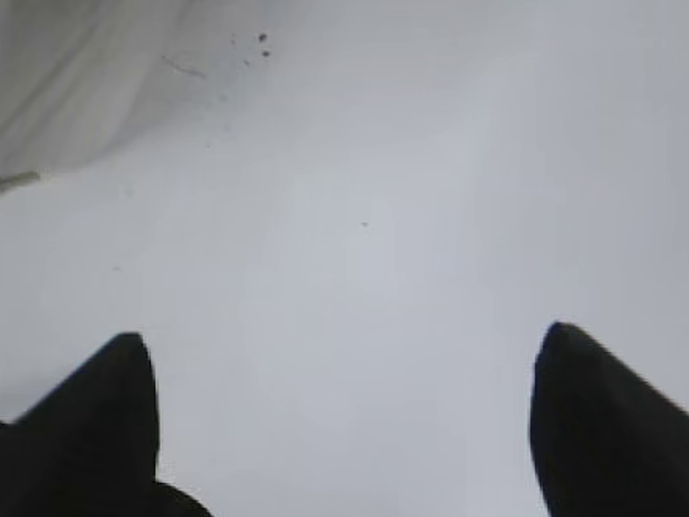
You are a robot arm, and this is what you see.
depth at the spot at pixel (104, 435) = 0.099 m
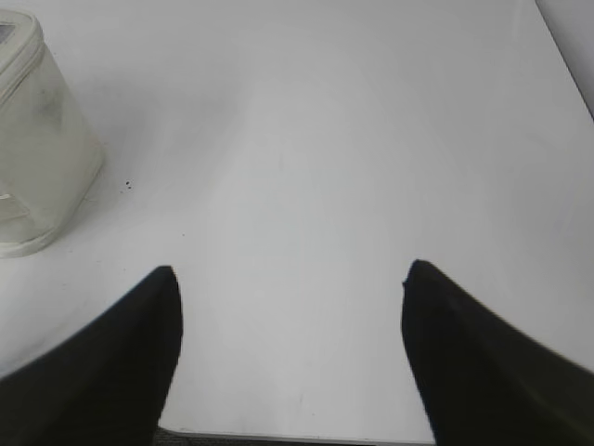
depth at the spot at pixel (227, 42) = 0.577 m
